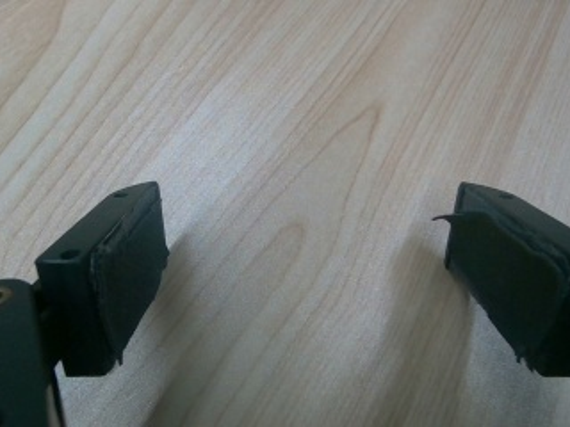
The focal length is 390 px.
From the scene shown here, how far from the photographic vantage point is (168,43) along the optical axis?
0.136 meters

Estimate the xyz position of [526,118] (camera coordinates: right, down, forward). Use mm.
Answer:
(78, -31, 126)

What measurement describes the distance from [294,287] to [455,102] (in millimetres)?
82

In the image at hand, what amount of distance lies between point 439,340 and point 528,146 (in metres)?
0.069

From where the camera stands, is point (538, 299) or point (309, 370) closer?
point (538, 299)

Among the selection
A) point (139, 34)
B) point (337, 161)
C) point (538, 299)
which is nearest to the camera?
point (538, 299)

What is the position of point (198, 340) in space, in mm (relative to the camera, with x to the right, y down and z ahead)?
(-21, 31, 94)

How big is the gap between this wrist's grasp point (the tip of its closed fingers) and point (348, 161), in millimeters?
22

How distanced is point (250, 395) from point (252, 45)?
4.43 inches

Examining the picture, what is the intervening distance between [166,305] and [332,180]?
5.7 centimetres

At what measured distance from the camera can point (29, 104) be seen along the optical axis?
12.4cm

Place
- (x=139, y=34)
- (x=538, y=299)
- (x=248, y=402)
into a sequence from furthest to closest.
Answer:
(x=139, y=34)
(x=248, y=402)
(x=538, y=299)

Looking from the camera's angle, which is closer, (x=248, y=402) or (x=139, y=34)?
(x=248, y=402)

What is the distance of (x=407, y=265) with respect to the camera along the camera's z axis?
0.339ft

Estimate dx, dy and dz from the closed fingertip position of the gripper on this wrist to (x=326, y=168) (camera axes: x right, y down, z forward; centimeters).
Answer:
(0.5, -1.6, 0.4)

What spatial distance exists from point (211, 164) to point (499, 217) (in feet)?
0.252

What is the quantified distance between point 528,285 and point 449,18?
117 mm

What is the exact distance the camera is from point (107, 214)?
0.073m

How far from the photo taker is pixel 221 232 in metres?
0.106

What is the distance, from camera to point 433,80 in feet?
0.431

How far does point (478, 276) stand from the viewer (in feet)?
0.267

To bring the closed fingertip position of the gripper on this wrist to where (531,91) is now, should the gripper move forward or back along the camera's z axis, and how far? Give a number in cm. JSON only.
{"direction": "forward", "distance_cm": 1.9}

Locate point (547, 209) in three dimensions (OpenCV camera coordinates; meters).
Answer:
(0.075, -0.001, 0.111)

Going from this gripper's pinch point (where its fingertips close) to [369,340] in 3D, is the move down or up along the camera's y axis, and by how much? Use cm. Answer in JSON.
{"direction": "down", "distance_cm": 2.9}

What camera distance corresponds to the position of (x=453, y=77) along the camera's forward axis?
13.2 cm

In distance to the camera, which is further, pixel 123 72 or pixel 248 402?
pixel 123 72

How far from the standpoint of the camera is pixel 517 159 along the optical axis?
11.9cm
